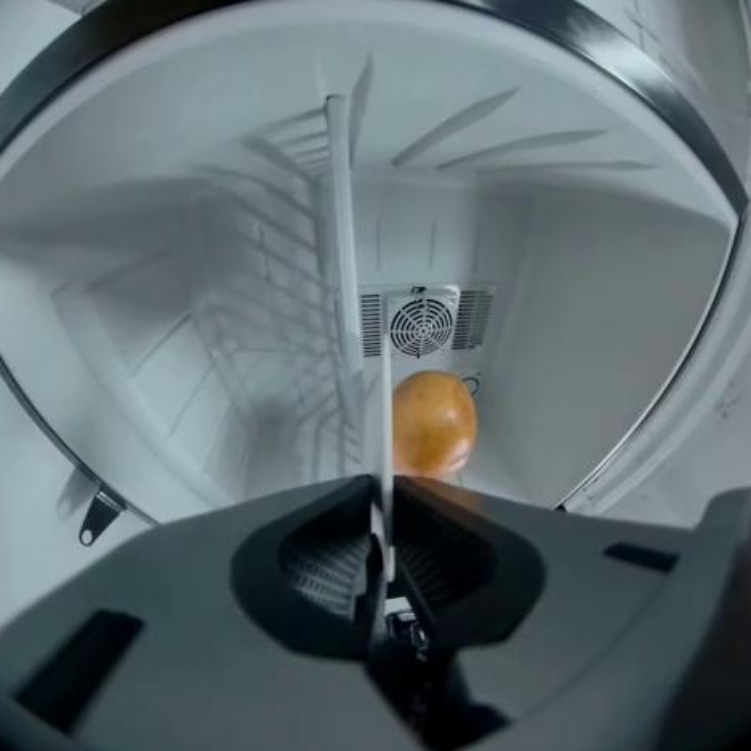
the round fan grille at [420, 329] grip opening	82 mm.
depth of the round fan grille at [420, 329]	303 mm.
